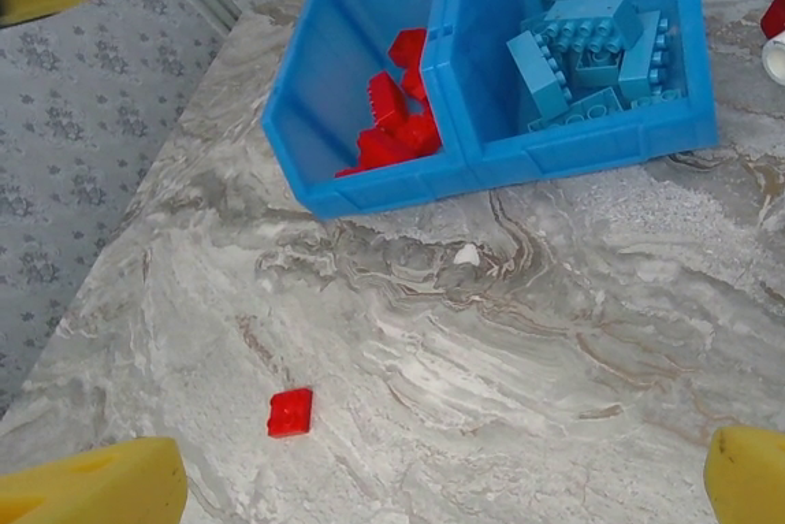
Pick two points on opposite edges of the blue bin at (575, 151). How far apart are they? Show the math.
Actual size ≈ 16.2 cm
Opposite edges: (423, 63), (703, 27)
Size in pixels = √((703 − 423)² + (63 − 27)²) = 282 px
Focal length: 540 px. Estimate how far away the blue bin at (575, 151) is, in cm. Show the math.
Depth = focal length × actual size ÷ size in pixels = 540 × 16.2 ÷ 282 = 31.0 cm
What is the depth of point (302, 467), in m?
0.374
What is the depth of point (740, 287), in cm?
29.6
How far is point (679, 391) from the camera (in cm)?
28.5
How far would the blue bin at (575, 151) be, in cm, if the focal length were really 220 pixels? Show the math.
Depth = focal length × actual size ÷ size in pixels = 220 × 16.2 ÷ 282 = 12.6 cm
